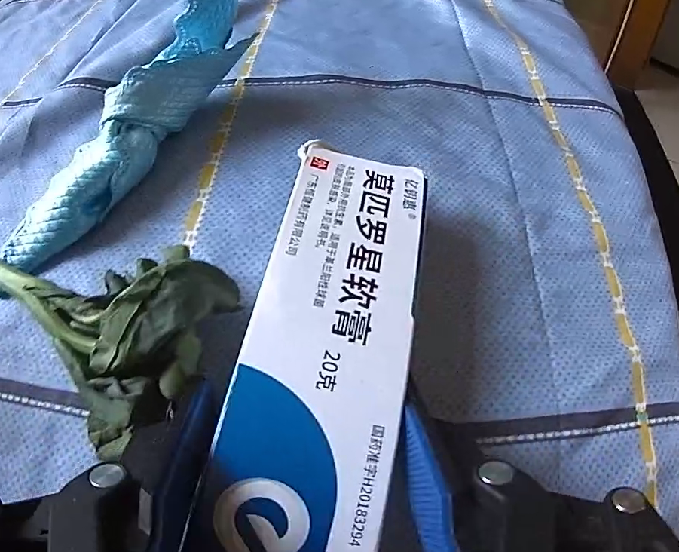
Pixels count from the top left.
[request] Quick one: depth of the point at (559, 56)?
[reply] 0.243 meters.
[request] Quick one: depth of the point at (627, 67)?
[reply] 1.053 meters.
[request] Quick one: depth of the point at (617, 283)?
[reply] 0.153 meters.
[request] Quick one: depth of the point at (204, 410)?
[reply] 0.102 meters.
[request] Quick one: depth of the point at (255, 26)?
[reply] 0.249 meters.
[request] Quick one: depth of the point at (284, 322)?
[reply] 0.109 meters.
